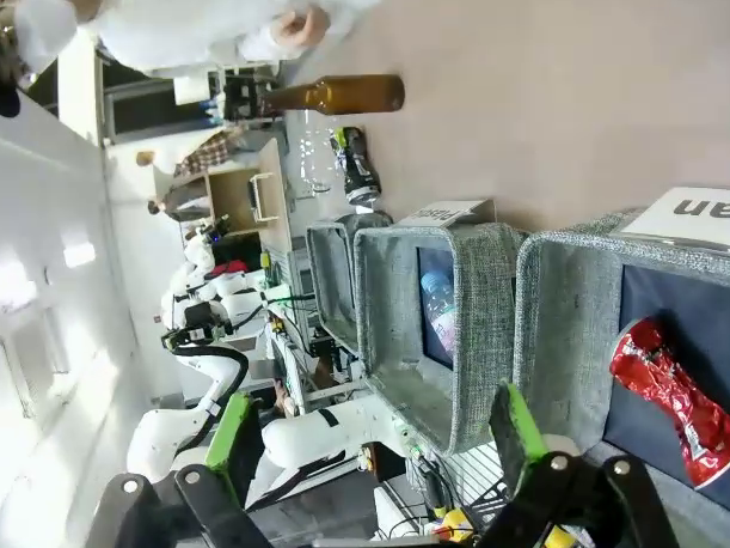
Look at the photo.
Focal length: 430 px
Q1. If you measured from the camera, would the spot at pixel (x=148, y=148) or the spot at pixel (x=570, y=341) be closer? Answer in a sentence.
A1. The spot at pixel (x=570, y=341) is closer.

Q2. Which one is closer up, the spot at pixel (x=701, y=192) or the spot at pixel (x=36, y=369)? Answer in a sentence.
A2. The spot at pixel (x=701, y=192) is closer.

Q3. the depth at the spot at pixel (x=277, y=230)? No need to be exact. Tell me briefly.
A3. Around 2.3 m.

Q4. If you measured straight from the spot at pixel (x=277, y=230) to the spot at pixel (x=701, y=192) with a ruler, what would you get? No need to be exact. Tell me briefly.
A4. approx 2.2 m

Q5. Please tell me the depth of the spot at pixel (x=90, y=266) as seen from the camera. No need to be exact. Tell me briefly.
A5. Estimated at 4.0 m.

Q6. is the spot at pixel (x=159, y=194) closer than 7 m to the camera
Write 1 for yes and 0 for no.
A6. 1

